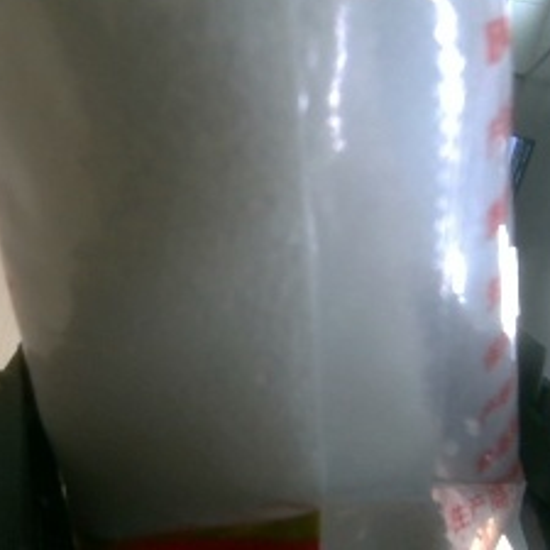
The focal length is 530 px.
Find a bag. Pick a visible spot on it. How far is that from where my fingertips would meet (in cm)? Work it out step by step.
Where the fingertips would meet: at (246, 287), depth: about 11.2 cm
Bag: at (238, 231), depth: about 5.8 cm
Forward = object depth - fingertip depth = 5.8 - 11.2 = -5.4 cm
Right of the fingertips: about -0.5 cm
Down from the fingertips: about -0.9 cm
Straight-line distance = sqrt(forward^2 + right^2 + down^2) = sqrt((-5.4)^2 + (-0.5)^2 + (-0.9)^2) = 5.5 cm
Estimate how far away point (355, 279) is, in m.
0.06
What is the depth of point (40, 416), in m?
0.07
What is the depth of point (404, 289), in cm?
6.3
